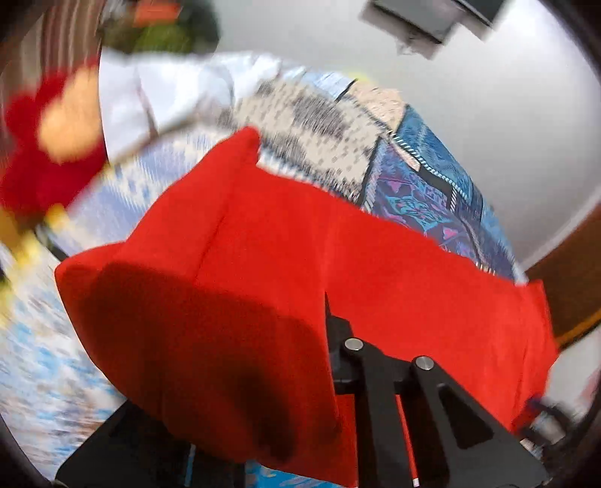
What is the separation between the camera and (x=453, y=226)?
0.302m

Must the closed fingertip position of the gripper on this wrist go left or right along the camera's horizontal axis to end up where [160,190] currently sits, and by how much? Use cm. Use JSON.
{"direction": "left", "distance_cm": 11.9}

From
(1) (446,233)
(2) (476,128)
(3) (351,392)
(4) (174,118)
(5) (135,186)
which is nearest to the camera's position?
(3) (351,392)

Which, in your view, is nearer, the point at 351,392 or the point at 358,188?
the point at 351,392

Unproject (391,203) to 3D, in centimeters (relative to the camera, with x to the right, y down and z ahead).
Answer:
(13.7, -5.7, 32.5)

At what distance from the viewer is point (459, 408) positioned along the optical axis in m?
0.044

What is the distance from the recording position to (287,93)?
32.9 centimetres

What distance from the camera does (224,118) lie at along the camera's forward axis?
0.889ft

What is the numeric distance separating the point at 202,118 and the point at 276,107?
11.4 centimetres

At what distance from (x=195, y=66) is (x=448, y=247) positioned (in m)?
0.508

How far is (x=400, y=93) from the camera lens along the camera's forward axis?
3.168 feet

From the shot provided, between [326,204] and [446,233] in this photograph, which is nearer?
[326,204]

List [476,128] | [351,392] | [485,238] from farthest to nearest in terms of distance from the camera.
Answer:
[476,128] → [485,238] → [351,392]

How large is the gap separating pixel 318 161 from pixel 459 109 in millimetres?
1228

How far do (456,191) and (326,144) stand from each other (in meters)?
0.344

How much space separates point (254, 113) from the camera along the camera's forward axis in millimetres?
293

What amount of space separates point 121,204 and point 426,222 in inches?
14.10

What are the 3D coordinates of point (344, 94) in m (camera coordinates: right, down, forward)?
(0.089, -0.298, 0.395)

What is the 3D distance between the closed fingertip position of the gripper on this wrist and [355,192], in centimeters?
19.7

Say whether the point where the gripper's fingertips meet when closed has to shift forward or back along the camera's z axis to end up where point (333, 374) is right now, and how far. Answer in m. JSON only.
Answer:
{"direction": "back", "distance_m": 0.064}

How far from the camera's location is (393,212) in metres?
0.311

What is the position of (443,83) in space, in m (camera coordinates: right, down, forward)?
(0.756, -0.840, 0.830)

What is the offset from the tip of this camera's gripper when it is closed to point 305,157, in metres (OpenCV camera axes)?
(0.006, -0.142, 0.149)

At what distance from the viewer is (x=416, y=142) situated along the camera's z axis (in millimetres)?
434

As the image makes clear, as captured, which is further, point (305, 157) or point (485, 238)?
point (485, 238)

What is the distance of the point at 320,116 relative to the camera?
0.333 m

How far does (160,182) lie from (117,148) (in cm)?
10.8
